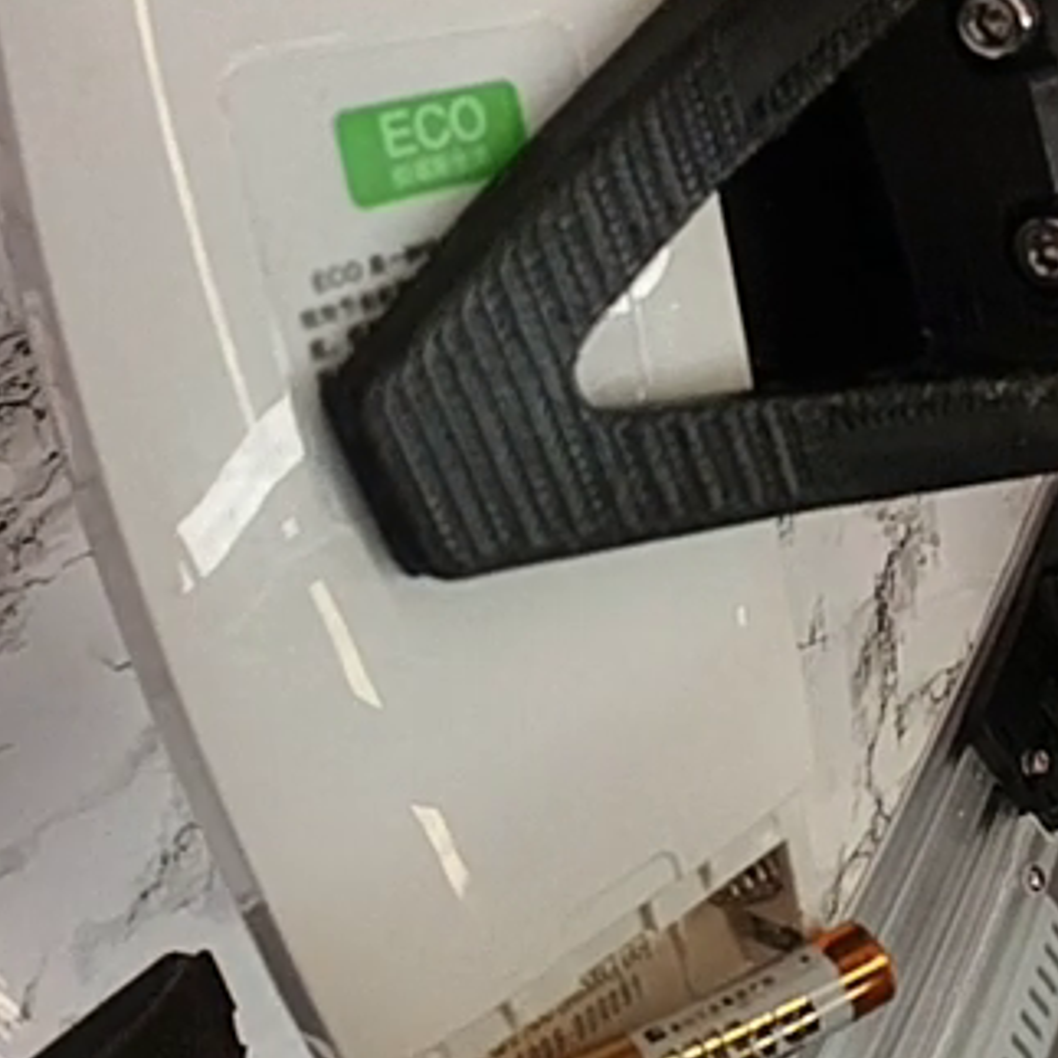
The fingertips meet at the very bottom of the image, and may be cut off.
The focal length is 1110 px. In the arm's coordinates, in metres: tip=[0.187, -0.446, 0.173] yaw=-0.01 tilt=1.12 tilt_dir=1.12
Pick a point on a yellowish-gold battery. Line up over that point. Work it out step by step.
Yellowish-gold battery: pixel (666, 1056)
Spot straight below the gripper: (664, 1027)
Error right in the image ≈ 0.000 m
Error up in the image ≈ -0.003 m
Image right, in the arm's axes = (cos(yaw), sin(yaw)) = (cos(-0.01), sin(-0.01)) = (1.000, -0.010)
Image up, in the arm's axes = (-sin(yaw), cos(yaw)) = (0.010, 1.000)
Move = error right × image right + error up × image up = 0.000 × (1.000, -0.010) + (-0.003) × (0.010, 1.000) = (0.000, -0.003) m
Goal = tip + move = (0.187, -0.446) + (0.000, -0.003) = (0.187, -0.449) m
Distance to move = √(0.000² + (-0.003)²) = 0.003 m
Lined up to begin with (within 0.02 m)? 0.003 < 0.02, so yes
